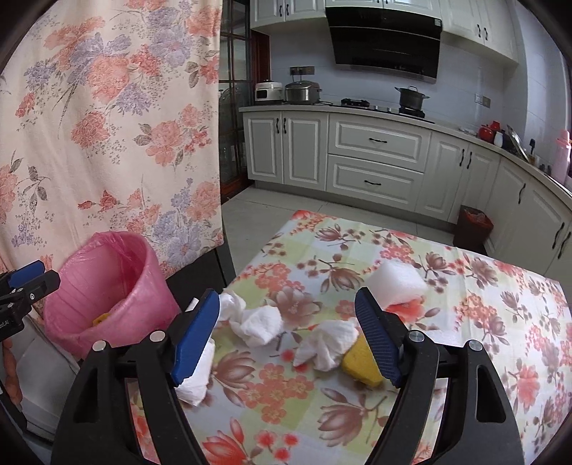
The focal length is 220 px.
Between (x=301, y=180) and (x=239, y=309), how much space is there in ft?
5.448

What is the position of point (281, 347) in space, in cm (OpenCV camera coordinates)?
(-0.7, 13.5, 24.4)

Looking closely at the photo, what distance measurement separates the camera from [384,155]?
1.378 metres

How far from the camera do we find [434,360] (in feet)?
0.177

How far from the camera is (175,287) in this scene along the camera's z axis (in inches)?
23.51

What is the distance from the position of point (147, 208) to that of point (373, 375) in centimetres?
53.4

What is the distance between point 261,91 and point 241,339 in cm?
200.4

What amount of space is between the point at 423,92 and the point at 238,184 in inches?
76.49

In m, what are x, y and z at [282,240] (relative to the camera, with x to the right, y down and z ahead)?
(-0.009, 0.007, 0.416)

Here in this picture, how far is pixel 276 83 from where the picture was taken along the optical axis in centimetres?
165.0

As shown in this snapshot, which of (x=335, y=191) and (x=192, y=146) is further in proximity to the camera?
(x=335, y=191)

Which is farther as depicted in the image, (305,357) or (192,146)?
(192,146)

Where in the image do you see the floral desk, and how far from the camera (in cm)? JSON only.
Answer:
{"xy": [465, 286], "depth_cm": 28.7}

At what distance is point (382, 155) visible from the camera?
4.535ft

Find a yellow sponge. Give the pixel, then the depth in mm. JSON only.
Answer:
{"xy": [359, 363], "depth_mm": 193}

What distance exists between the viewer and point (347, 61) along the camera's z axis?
1404 millimetres

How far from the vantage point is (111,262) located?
33.7 centimetres

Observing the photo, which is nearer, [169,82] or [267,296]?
[267,296]

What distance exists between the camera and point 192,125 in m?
0.494
